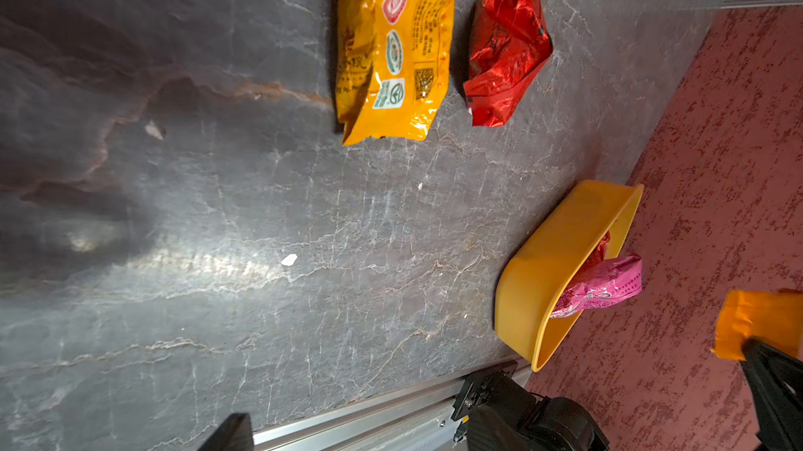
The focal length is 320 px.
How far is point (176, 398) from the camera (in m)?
0.15
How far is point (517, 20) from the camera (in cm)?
17.5
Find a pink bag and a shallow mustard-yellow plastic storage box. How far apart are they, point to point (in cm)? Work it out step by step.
Pink bag: pixel (607, 282), depth ≈ 32.7 cm
Shallow mustard-yellow plastic storage box: pixel (598, 206), depth ≈ 37.3 cm
Offset in the image plane ≈ 8.3 cm
Depth offset = 37.3 - 32.7 = 4.6 cm
Distance = √(offset in the image plane² + depth offset²) = √(8.3² + 4.6²) = 9.5 cm
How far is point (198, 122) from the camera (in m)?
0.12
